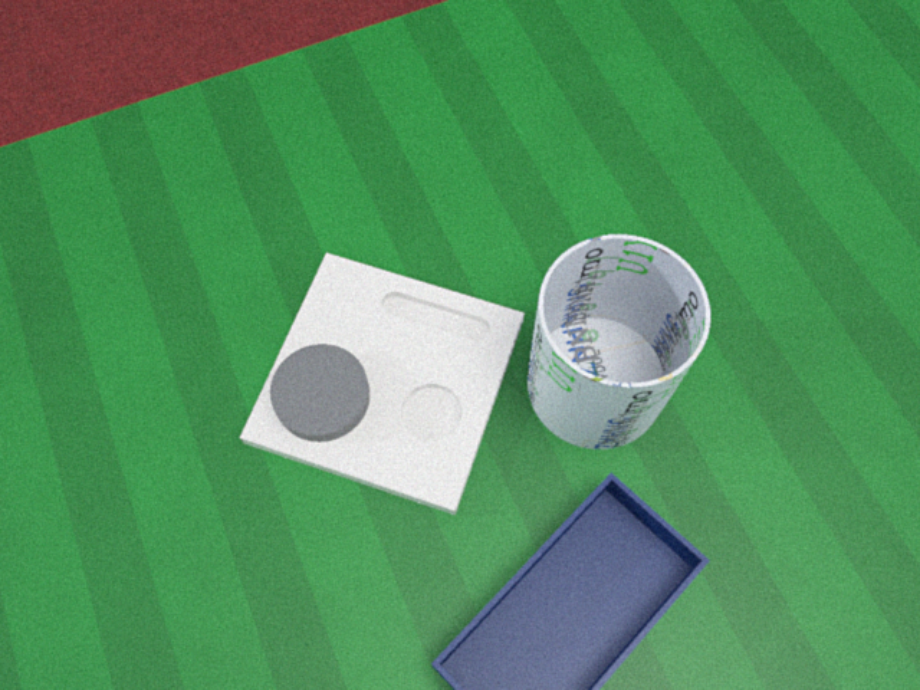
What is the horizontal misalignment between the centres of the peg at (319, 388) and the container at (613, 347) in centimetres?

12

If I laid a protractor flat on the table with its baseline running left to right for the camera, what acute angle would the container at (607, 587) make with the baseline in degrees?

45

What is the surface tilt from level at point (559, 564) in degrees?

0

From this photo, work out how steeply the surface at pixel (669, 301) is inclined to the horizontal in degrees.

89

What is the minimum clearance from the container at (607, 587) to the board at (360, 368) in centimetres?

4

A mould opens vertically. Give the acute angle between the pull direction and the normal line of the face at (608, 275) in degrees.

89

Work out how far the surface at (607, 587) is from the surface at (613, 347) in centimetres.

10

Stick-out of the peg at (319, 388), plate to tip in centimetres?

1

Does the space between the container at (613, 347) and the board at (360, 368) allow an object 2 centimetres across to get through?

no

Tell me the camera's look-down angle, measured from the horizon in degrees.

66

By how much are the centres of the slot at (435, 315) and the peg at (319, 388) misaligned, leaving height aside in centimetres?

6

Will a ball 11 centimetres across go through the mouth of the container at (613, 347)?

no

